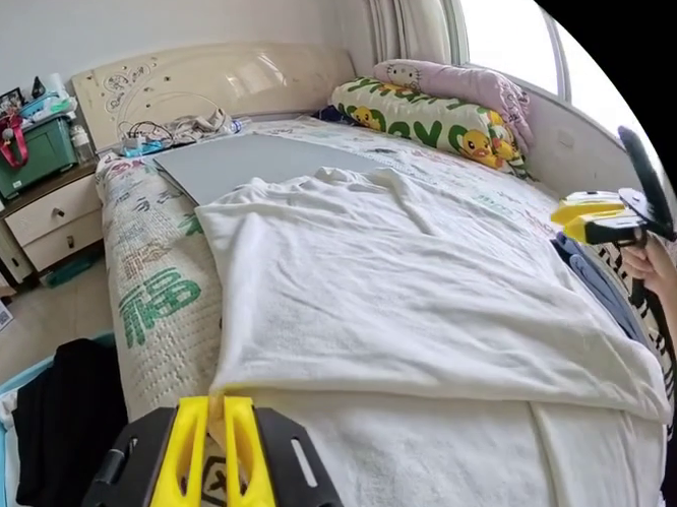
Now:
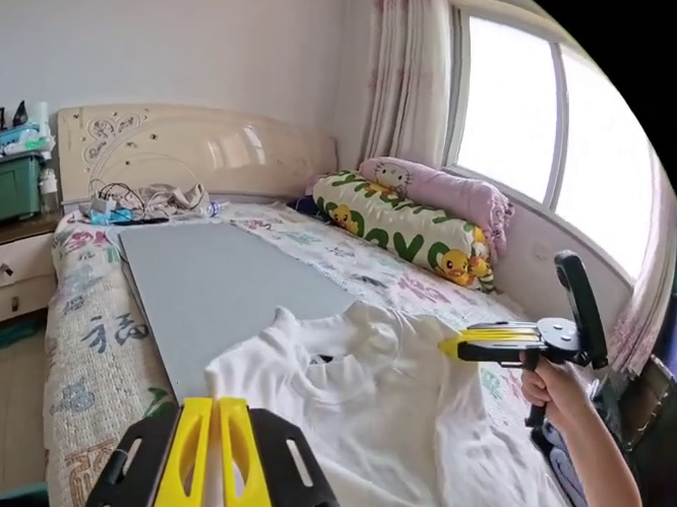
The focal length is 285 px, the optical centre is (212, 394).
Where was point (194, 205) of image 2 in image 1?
[218, 127]
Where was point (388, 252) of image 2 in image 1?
[412, 141]
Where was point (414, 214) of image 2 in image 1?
[429, 105]
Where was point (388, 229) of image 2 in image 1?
[408, 120]
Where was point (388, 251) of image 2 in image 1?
[412, 140]
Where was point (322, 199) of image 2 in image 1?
[342, 105]
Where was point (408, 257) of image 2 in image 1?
[431, 143]
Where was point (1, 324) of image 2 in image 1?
[61, 262]
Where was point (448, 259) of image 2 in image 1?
[469, 140]
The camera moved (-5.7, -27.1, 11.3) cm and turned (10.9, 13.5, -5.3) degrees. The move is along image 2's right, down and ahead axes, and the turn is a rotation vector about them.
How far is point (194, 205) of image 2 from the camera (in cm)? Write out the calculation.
Same point in image 1: (218, 127)
Lens distortion: too large to triangulate
Depth by eye ~ 147.7 cm
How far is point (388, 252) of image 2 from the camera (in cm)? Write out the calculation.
Same point in image 1: (412, 141)
Lens distortion: too large to triangulate
Depth by eye ~ 127.9 cm
